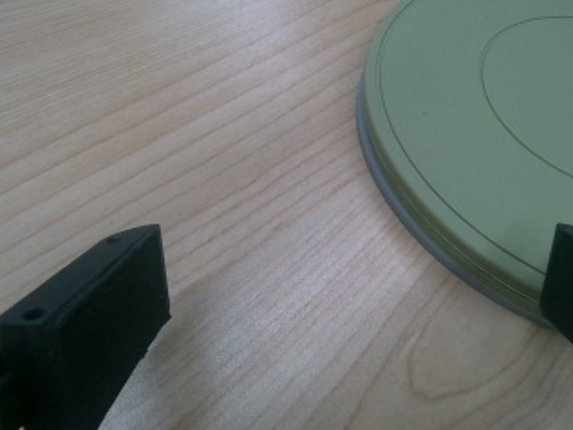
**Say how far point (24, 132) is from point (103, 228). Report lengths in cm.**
distance from point (24, 132) to point (103, 228) is roughly 5 cm

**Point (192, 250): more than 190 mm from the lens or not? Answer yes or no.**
No

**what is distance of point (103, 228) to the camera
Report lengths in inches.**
Point (103, 228) is at a depth of 5 in.

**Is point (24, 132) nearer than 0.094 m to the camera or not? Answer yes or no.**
No

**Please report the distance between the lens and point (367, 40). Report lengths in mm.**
In camera coordinates, point (367, 40) has a depth of 164 mm.

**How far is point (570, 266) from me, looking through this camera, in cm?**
Measured from the camera, point (570, 266) is 7 cm away.

